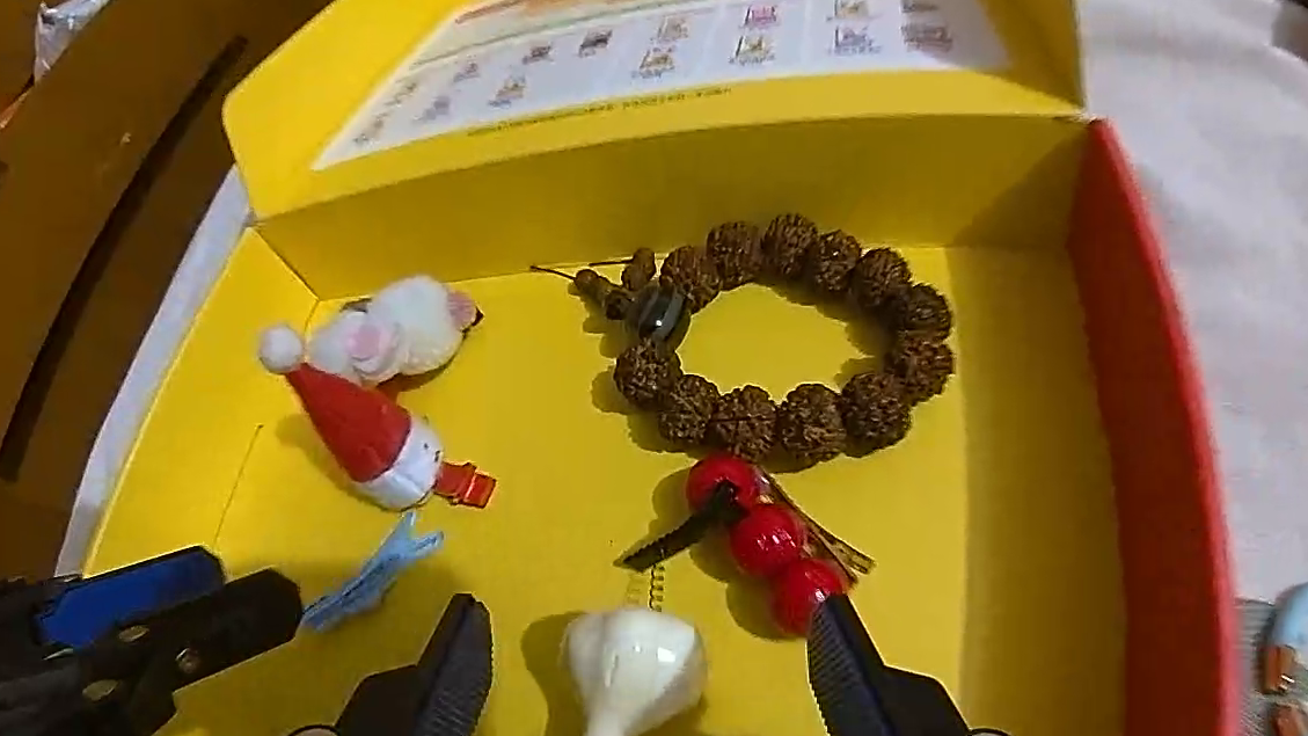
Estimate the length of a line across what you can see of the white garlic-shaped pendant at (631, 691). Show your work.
Real span ≈ 2.8 cm
Edge pixels: (578, 697), (704, 685)
Apparent span = √((704 − 578)² + (697 − 685)²) = 127 px
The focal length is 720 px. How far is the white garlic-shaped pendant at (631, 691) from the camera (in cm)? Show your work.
Distance from the camera = focal length × real span / apparent span = 720 × 2.8 / 127 = 15.9 cm
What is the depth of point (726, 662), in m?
0.17
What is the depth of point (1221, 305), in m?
0.17
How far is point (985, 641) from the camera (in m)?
0.15
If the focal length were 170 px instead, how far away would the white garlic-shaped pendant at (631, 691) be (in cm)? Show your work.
Distance from the camera = focal length × real span / apparent span = 170 × 2.8 / 127 = 3.7 cm
